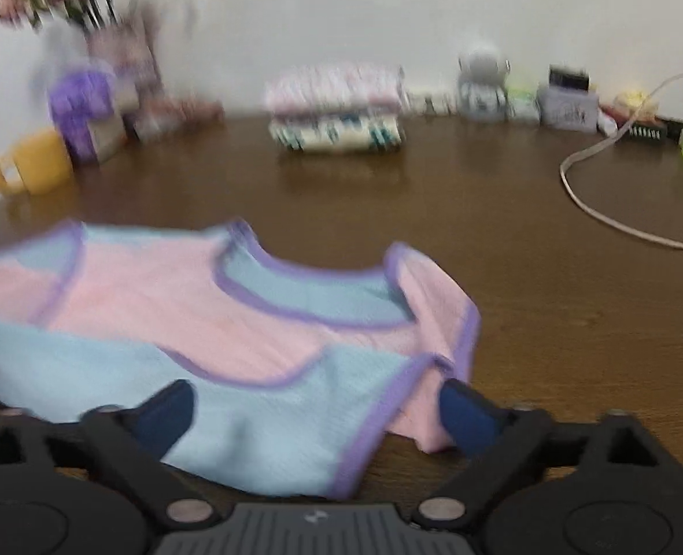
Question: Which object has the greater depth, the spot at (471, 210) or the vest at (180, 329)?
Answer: I'd go with the spot at (471, 210).

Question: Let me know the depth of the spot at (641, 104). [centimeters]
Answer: The camera is 59.0cm from the spot at (641, 104).

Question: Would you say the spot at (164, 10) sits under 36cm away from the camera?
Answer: no

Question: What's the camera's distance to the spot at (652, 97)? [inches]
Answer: About 23.9in.

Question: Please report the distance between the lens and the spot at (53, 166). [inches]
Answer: I'd estimate 22.5in.

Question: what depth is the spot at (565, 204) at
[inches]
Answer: Around 15.7in.

